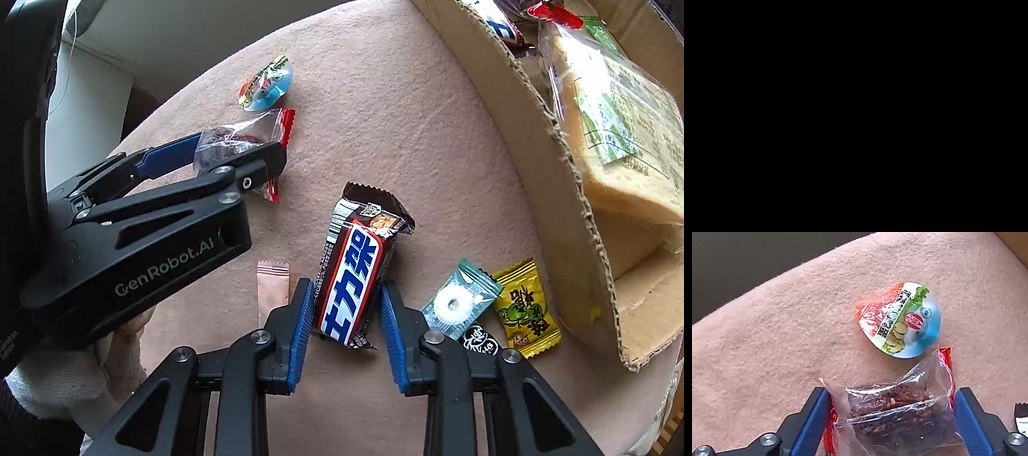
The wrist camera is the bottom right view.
In the real world, how wide is the round foil-lidded jelly cup @ <899, 320>? Reply in plain English.
Looks like 4.1 cm.

